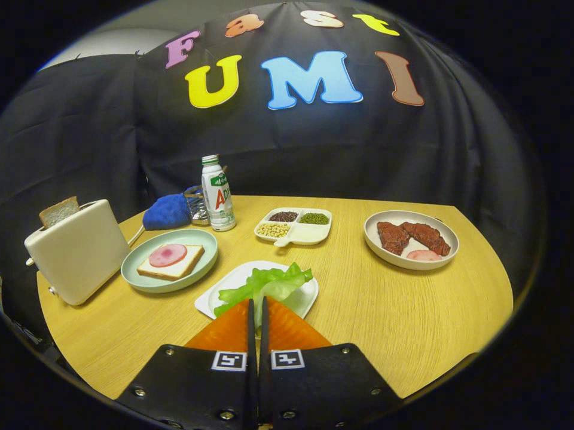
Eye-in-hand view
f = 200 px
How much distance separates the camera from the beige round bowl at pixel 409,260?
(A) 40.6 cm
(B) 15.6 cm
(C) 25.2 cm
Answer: C
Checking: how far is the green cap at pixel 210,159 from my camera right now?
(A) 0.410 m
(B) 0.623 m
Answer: A
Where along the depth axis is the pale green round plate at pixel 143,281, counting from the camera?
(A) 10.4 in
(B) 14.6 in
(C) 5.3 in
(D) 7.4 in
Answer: A
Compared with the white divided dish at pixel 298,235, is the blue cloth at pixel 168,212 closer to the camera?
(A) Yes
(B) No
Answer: B
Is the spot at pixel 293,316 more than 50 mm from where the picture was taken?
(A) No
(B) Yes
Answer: B
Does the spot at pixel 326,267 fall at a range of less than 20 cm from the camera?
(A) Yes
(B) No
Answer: B
